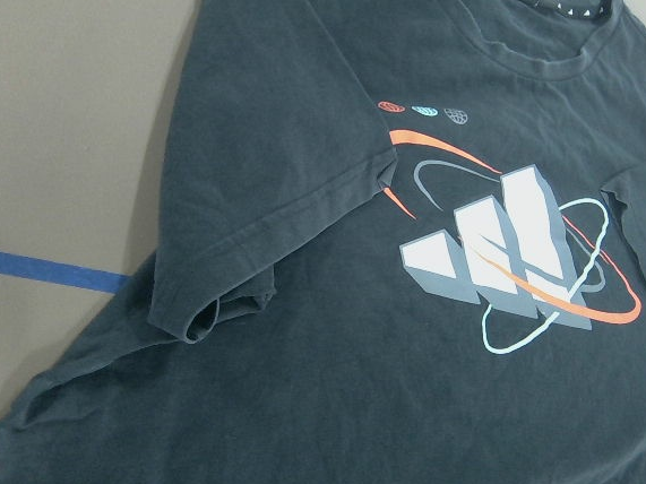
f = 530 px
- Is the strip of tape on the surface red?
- No, the strip on the surface is blue.
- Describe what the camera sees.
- A dark T-shirt lies loosely on a plain tan surface, with one sleeve folded over its front. The chest has a print of three slanted white and grey bars circled by orange, pale green and grey loops. A blue strip runs across the surface on the left.
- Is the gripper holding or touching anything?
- No gripper is visible in the photo, and nothing is seen being held.
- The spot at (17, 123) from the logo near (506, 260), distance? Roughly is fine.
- 303 millimetres
